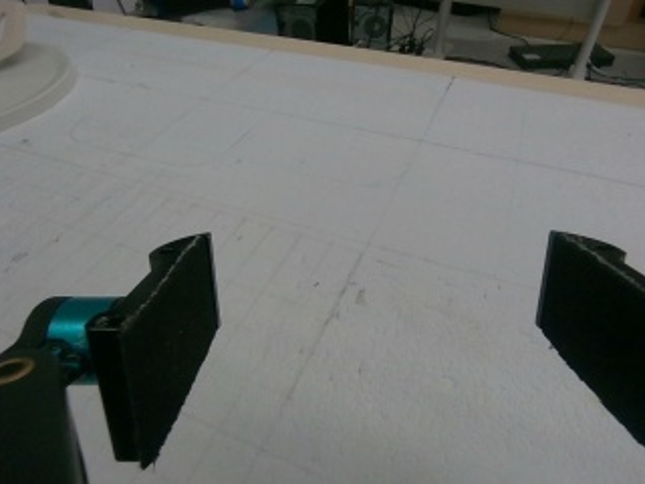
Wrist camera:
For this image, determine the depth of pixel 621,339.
7.5 cm.
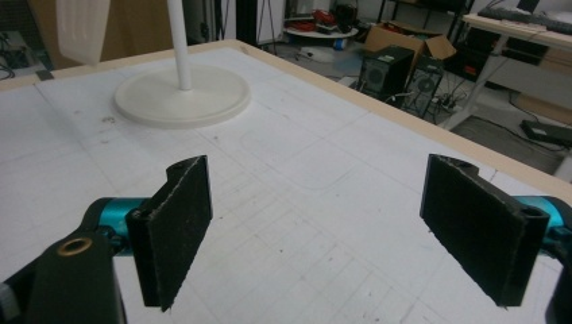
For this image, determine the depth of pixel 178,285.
7.6 cm.
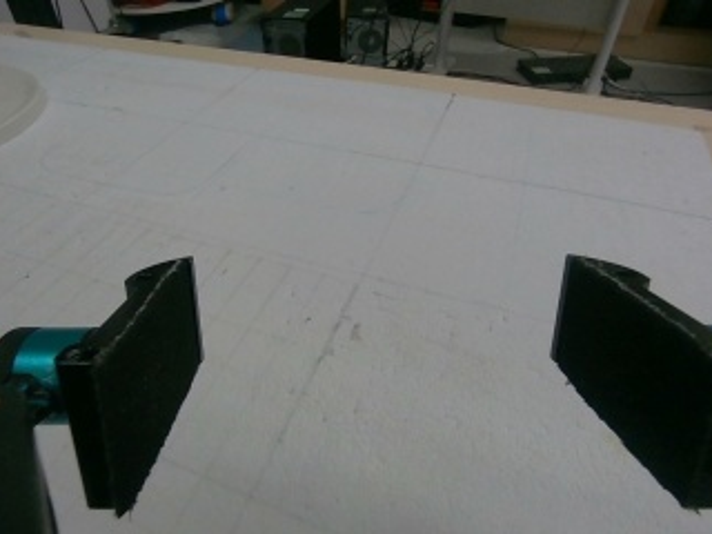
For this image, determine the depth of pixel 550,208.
31.4 cm.
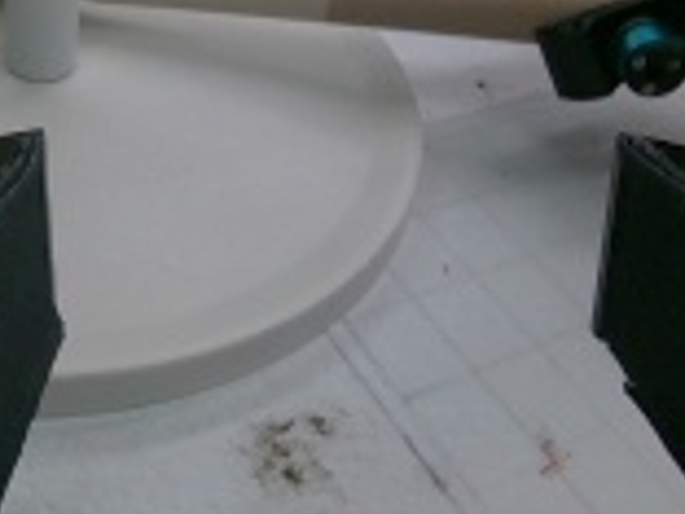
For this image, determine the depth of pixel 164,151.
23.8 cm.
